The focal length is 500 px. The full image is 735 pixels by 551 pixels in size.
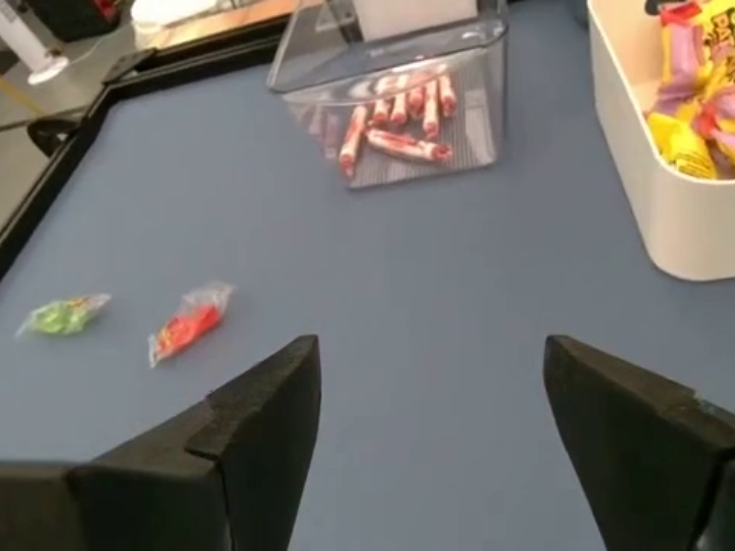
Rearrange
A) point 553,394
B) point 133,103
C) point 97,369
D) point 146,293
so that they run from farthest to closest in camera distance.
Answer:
1. point 133,103
2. point 146,293
3. point 97,369
4. point 553,394

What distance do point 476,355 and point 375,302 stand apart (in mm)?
77

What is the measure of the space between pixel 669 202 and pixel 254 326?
0.840 ft

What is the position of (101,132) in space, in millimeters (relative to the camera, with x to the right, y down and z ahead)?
(-320, -173, 612)

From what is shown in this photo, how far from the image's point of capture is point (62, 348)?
39.3 cm

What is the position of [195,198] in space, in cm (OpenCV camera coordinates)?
(-15.6, -7.0, 46.0)

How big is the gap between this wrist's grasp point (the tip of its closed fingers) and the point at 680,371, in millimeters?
189

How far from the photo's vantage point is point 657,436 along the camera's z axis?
0.07 m

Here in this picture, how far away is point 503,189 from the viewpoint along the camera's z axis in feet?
1.13

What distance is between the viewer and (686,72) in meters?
0.31

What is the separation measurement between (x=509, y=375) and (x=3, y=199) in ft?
9.79

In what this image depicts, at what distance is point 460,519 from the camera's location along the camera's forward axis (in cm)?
22.8

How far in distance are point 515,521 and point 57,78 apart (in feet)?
13.40

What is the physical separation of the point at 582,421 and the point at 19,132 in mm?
3725

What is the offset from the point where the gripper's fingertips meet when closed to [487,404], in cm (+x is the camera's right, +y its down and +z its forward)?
(4.8, 4.7, 14.8)

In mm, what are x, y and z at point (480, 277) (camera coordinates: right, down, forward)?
(70, 1, 306)

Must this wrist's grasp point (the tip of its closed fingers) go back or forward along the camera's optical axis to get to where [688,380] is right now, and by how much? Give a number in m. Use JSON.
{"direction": "forward", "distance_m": 0.122}

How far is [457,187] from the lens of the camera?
360mm

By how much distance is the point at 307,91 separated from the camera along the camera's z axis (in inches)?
12.17

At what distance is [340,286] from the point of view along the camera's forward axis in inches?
13.30

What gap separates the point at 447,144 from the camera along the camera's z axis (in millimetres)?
346

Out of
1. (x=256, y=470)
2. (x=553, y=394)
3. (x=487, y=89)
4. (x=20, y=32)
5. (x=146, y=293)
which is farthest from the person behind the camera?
(x=20, y=32)

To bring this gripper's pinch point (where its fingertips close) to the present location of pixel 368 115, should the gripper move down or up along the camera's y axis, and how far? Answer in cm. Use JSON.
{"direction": "up", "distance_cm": 12.3}

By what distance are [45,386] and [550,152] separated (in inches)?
16.03

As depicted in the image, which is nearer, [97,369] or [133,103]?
[97,369]

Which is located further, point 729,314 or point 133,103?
point 133,103
